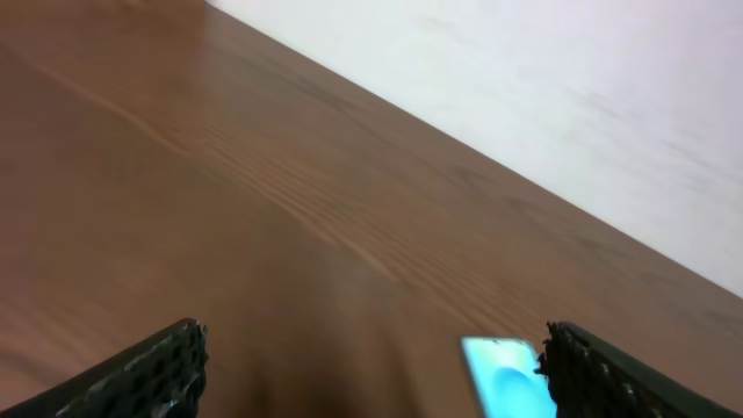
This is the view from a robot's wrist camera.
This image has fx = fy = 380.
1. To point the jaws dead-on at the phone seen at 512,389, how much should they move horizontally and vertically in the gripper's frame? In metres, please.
0.104 to the right; 0.172 down
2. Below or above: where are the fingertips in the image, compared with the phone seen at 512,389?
above
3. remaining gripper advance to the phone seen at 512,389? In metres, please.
0.122
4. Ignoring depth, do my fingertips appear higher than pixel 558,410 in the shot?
yes
